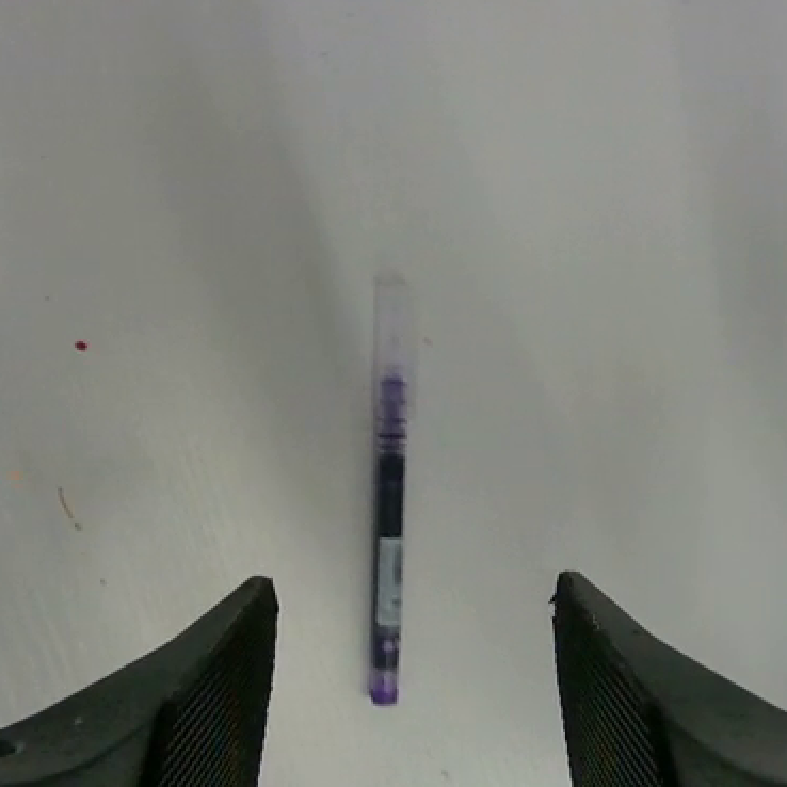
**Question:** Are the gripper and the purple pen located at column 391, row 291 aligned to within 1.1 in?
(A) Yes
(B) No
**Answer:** B

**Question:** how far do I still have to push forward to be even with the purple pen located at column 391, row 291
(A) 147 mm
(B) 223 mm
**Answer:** A

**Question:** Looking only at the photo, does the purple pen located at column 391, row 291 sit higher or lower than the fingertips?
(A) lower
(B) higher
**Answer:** B

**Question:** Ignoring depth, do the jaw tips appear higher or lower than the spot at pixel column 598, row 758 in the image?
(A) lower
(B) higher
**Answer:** B

